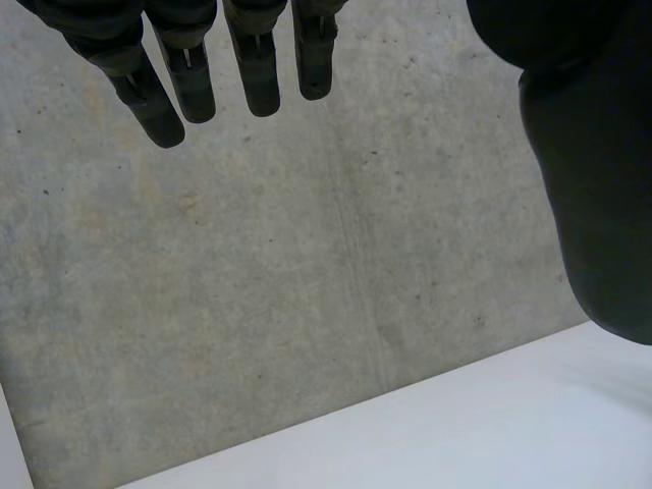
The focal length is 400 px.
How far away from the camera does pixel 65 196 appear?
0.596 meters

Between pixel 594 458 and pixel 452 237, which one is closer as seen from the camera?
pixel 594 458

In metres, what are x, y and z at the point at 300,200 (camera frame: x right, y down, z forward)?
(-0.046, -0.081, 0.678)

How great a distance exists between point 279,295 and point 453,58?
537 millimetres

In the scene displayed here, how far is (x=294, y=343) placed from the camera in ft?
2.240

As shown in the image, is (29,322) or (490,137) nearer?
(29,322)

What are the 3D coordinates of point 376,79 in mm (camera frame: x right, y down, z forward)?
(87, -296, 702)

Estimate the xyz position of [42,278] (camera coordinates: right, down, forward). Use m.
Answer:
(-0.425, 0.046, 0.592)

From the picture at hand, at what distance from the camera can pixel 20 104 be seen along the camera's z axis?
1.898 ft

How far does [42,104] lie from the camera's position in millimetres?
585

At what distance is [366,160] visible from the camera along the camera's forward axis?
70.3cm

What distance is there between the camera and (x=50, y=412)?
1.966 feet

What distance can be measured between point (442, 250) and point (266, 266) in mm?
325

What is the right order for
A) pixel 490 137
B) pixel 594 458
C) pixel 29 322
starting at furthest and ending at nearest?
pixel 490 137
pixel 29 322
pixel 594 458

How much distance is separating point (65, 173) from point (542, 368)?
82.7 cm

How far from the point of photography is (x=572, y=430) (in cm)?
50.9

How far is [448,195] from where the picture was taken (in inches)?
29.19

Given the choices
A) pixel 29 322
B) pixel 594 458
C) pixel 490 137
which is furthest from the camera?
pixel 490 137

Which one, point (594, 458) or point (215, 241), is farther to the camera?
point (215, 241)

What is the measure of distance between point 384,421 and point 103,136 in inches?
24.44

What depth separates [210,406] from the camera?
65.3cm

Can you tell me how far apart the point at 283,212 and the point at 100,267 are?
0.296 meters

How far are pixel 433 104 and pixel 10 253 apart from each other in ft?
2.386
